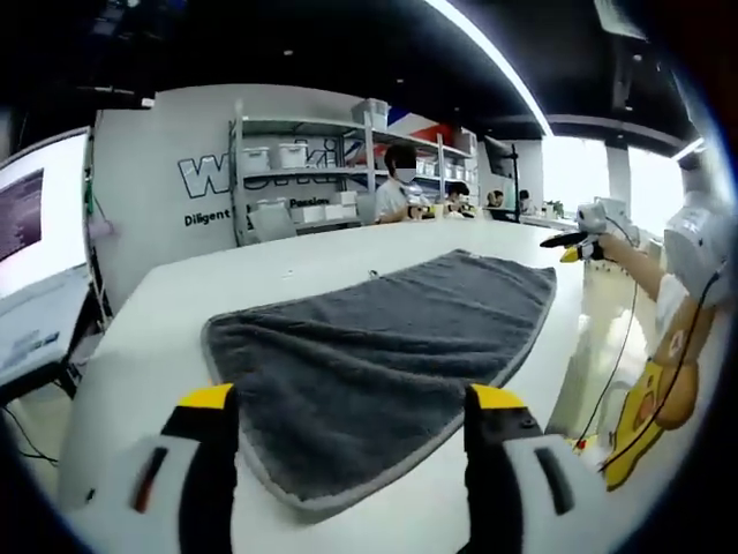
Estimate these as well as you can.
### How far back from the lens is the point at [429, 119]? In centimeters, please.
Approximately 410.6 cm.

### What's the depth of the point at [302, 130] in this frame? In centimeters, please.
Approximately 241.1 cm.

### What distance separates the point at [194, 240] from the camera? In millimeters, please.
Roughly 2166 mm.

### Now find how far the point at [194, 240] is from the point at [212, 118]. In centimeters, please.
My estimate is 141.3 cm.

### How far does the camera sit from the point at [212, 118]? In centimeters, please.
Approximately 189.7 cm.

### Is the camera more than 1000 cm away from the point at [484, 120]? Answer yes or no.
No

